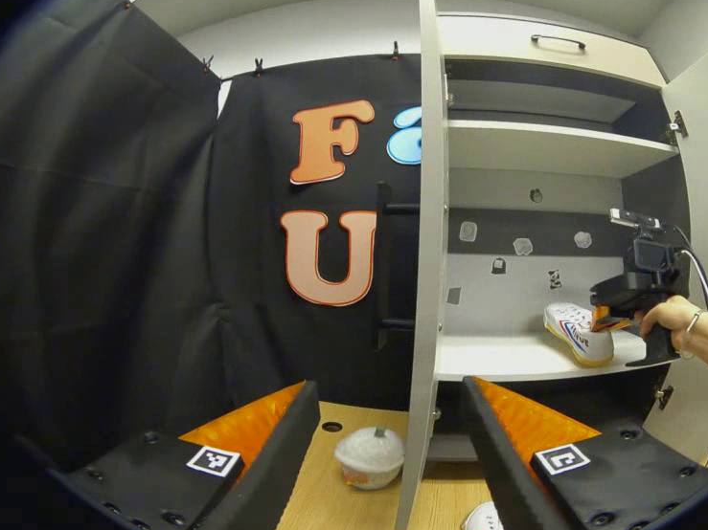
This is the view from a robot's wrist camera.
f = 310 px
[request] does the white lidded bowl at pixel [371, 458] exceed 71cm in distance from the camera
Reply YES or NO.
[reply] NO
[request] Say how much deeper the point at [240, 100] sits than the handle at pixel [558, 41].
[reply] 66.3cm
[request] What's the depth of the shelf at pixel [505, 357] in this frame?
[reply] 47.8cm
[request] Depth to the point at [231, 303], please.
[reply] 89.7cm
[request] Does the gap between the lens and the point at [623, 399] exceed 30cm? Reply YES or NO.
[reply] YES
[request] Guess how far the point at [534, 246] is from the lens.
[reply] 60.7cm
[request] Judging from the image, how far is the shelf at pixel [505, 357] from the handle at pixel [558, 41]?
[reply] 74.3cm
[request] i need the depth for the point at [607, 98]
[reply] 41.8cm
